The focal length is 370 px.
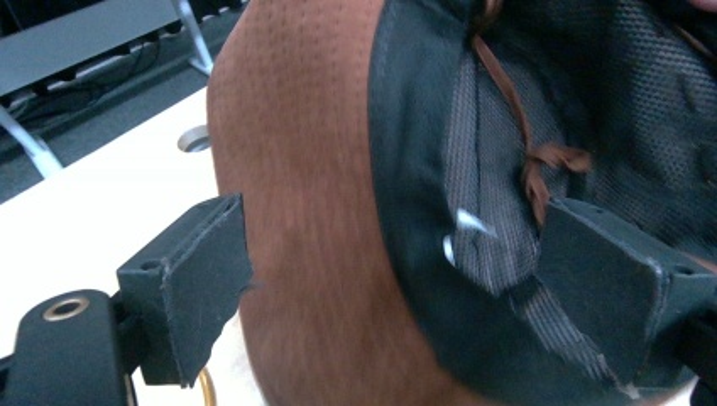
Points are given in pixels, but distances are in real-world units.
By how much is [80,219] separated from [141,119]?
1418 mm

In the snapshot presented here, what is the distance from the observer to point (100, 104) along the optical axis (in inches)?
65.61

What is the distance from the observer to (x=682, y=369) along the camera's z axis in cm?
6.6

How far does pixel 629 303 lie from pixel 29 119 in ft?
7.219

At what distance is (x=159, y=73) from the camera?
1.792 metres

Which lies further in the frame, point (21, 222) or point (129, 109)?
point (129, 109)

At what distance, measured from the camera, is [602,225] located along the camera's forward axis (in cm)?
7.8

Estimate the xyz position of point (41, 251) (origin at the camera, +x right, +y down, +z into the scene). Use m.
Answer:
(-0.291, 0.044, 0.334)

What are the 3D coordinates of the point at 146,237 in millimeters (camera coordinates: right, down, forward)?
(-194, 31, 334)

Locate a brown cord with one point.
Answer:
[530, 159]

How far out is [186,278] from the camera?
0.231 feet

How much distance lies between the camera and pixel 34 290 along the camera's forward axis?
1.010 ft

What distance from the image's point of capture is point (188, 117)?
448 mm

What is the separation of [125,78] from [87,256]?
1843mm

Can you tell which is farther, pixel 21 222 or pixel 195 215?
pixel 21 222

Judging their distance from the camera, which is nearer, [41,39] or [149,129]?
[149,129]

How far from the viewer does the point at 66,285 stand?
1.009 ft

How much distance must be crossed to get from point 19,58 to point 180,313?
1.800 m
